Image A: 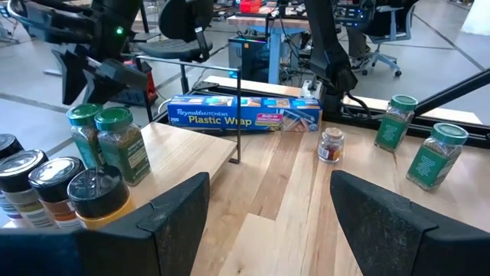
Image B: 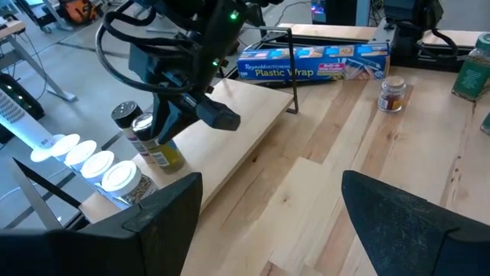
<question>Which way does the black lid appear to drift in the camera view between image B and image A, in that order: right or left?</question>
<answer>Left.</answer>
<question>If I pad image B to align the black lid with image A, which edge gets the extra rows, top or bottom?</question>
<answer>Top.</answer>
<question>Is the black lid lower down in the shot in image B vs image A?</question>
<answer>No.</answer>
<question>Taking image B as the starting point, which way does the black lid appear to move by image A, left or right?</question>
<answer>Left.</answer>
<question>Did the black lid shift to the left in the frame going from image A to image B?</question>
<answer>No.</answer>
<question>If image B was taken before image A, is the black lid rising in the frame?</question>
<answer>No.</answer>
